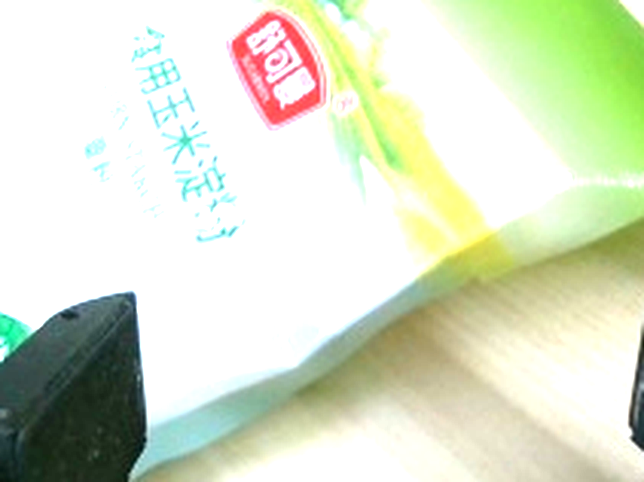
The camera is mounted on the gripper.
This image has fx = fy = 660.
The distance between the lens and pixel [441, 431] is 13.7 cm.
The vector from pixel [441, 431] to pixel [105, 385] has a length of 7.9 cm.
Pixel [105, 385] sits 8.1 cm from the camera.
